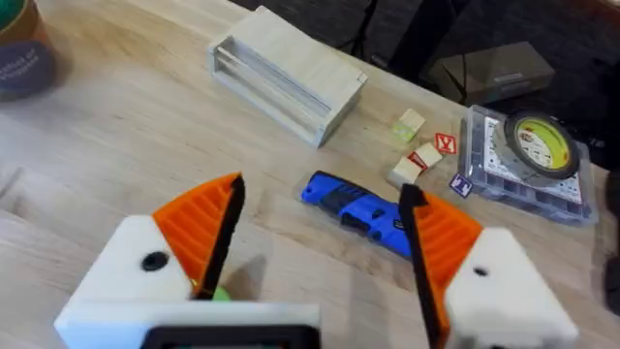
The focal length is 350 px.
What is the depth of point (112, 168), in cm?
40.4
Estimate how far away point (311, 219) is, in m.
0.428
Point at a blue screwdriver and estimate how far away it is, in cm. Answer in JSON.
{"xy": [358, 212], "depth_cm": 40.5}
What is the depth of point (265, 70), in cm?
46.9
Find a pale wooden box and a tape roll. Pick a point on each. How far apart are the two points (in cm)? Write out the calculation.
Pale wooden box: pixel (286, 72), depth ≈ 45.3 cm
Tape roll: pixel (528, 156), depth ≈ 46.8 cm
Gap across the image ≈ 33.7 cm
Depth gap = 46.8 - 45.3 = 1.5 cm
Total distance = sqrt(gap across the image^2 + depth gap^2) = sqrt(33.7^2 + 1.5^2) = 33.7 cm
